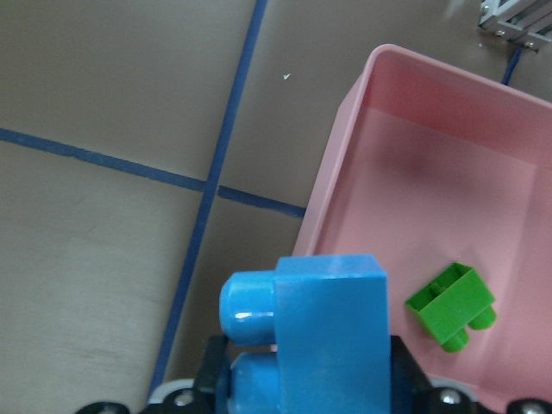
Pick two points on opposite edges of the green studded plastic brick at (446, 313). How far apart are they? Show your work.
True size ~ 6.5 cm
Edge pixels: (426, 330), (484, 284)
Apparent size = sqrt((484 - 426)**2 + (330 - 284)**2) = 74 px
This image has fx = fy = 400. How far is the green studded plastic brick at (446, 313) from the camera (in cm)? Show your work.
Distance from the camera = focal length * true size / apparent size = 400 * 6.5 / 74 = 35.1 cm
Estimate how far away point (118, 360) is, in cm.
35.3
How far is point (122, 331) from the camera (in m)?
0.353
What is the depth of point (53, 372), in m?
0.347
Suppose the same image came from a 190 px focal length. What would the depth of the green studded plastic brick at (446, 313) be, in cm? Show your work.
Distance from the camera = focal length * true size / apparent size = 190 * 6.5 / 74 = 16.7 cm
